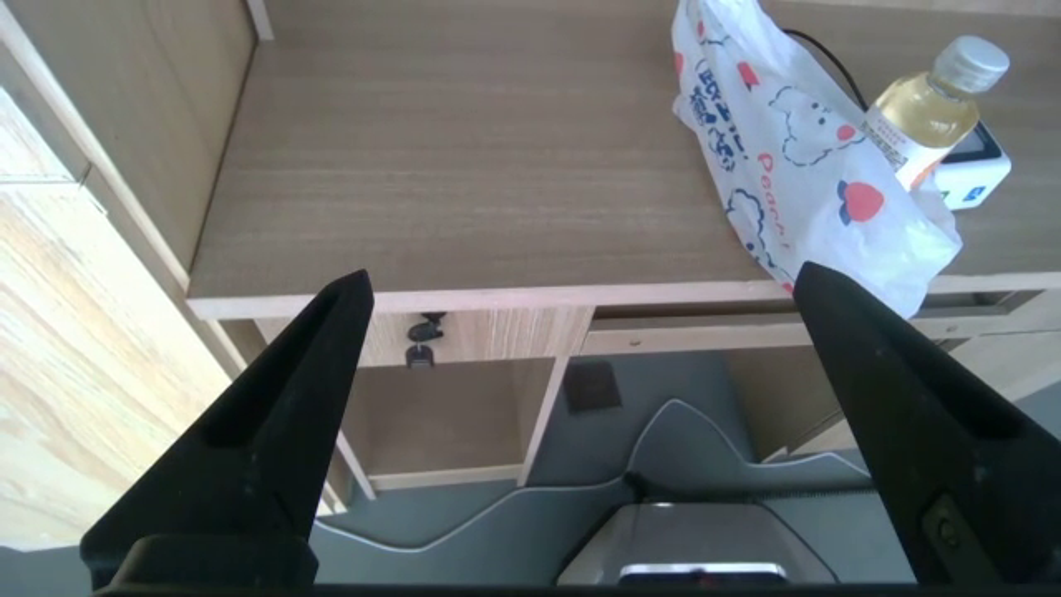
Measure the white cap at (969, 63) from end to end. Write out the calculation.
True size ≈ 4.0 cm
Edge pixels: (945, 50), (999, 79)
Size in the image = sqrt((999 - 945)^2 + (79 - 50)^2) = 61 px
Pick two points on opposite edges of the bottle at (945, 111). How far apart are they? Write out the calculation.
True size ≈ 5.8 cm
Edge pixels: (909, 76), (967, 132)
Size in the image = sqrt((967 - 909)^2 + (132 - 76)^2) = 81 px
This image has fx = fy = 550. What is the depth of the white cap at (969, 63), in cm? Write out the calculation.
Distance = focal length * true size / size in the image = 550 * 4.0 / 61 = 36.1 cm
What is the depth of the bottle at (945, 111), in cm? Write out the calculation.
Distance = focal length * true size / size in the image = 550 * 5.8 / 81 = 39.4 cm
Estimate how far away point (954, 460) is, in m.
0.08
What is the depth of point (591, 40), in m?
0.64
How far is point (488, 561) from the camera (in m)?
0.96
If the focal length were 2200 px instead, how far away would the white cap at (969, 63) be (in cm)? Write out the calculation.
Distance = focal length * true size / size in the image = 2200 * 4.0 / 61 = 144.3 cm
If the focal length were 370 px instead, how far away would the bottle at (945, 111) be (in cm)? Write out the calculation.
Distance = focal length * true size / size in the image = 370 * 5.8 / 81 = 26.5 cm
